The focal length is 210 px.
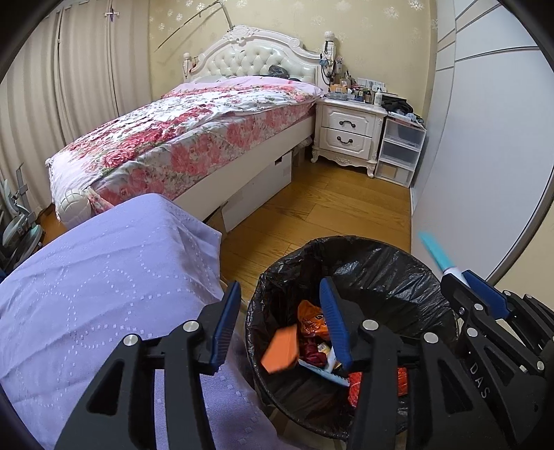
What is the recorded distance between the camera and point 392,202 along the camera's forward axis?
1325 millimetres

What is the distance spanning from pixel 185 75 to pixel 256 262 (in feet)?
8.60

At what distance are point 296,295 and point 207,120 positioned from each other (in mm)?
695

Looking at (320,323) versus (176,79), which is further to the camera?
(176,79)

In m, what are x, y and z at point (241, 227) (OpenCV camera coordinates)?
(-0.210, -0.028, 1.142)

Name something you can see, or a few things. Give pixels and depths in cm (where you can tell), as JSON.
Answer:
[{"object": "black-lined bin", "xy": [364, 252], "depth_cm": 30.3}, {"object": "orange packet", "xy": [281, 348]}]

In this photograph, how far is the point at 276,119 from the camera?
1019 mm

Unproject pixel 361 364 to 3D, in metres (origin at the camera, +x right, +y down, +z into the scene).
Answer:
(0.028, 0.046, 0.060)

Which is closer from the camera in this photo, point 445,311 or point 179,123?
point 445,311

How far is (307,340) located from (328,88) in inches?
75.26

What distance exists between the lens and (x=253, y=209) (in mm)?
1218

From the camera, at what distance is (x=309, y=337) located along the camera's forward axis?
296mm

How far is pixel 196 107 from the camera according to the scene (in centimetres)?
70.6

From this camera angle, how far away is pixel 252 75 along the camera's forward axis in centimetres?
169.0

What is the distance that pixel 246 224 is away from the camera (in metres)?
1.16

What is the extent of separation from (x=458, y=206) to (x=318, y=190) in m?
0.96

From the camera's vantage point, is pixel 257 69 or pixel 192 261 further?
pixel 257 69

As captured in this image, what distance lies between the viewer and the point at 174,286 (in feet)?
0.52
